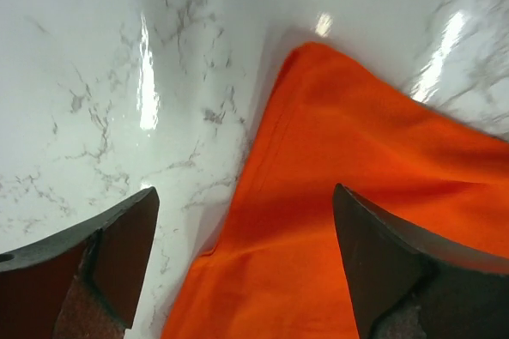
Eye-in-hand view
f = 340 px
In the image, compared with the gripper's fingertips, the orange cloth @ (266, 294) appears lower.
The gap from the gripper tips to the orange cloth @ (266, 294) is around 15.9 centimeters.
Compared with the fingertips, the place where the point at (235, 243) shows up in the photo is lower.
